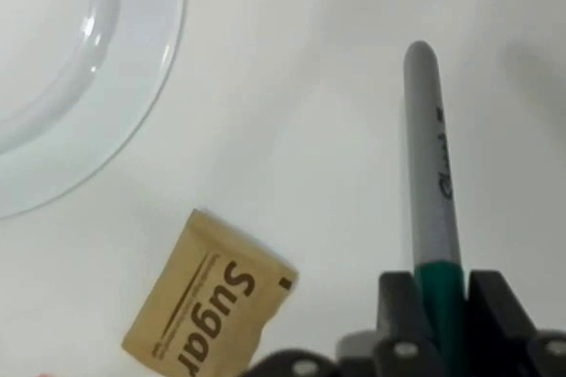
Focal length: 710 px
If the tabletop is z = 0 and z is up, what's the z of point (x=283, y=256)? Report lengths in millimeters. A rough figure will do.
Its height is 0 millimetres.
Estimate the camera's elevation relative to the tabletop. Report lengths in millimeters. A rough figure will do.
It's 280 millimetres up.
